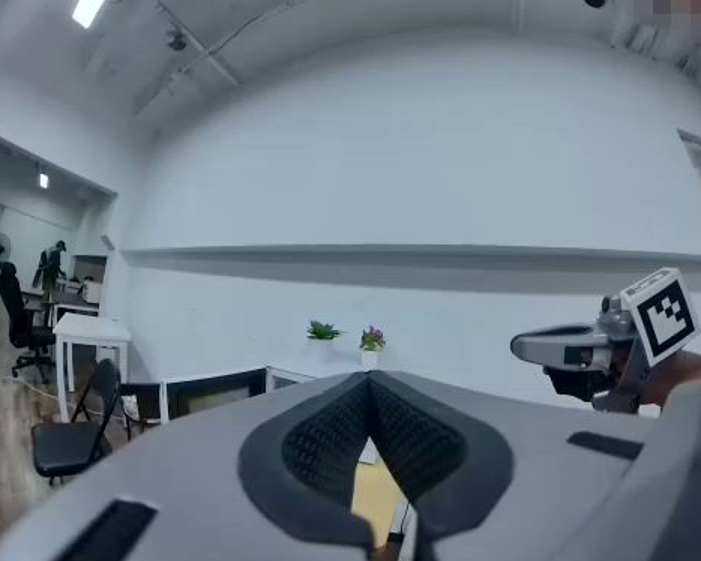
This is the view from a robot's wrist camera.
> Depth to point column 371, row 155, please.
94 cm
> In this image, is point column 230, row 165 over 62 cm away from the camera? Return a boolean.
true
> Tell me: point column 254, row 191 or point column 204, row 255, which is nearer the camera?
point column 254, row 191
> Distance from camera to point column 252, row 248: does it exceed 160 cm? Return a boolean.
false
